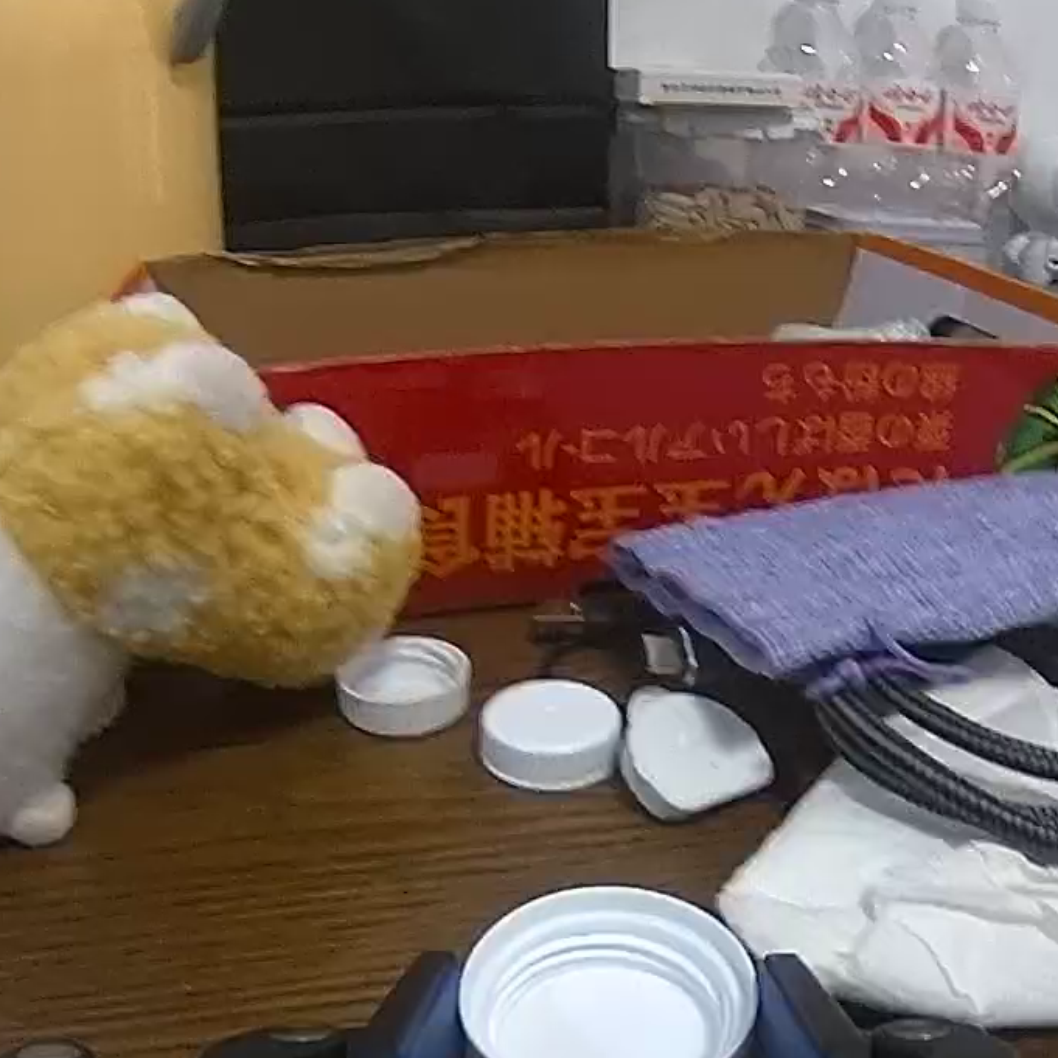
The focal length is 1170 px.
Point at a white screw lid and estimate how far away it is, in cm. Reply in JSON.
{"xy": [546, 734], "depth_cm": 23.5}
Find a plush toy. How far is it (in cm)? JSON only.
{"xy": [123, 496], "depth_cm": 18.0}
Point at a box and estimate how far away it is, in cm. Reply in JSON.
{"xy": [563, 390], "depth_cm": 27.4}
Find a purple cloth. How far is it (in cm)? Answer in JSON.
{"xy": [814, 594], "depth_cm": 22.4}
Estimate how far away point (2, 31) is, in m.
0.399
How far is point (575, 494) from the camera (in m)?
0.291
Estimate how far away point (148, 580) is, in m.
0.192
